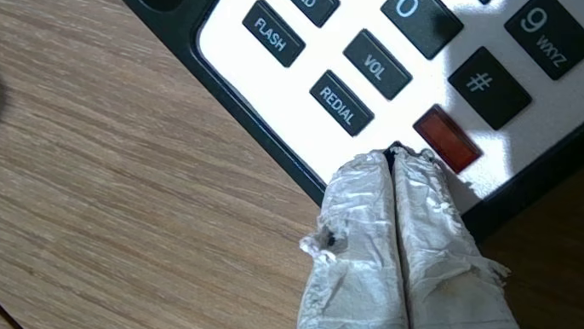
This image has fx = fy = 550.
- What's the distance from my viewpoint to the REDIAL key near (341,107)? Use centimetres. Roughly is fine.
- Close to 12cm.
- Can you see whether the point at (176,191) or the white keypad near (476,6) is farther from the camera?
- Farther: the point at (176,191)
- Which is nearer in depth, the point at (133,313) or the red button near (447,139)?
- the red button near (447,139)
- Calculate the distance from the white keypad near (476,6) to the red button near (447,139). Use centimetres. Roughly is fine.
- ~3cm
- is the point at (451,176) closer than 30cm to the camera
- yes
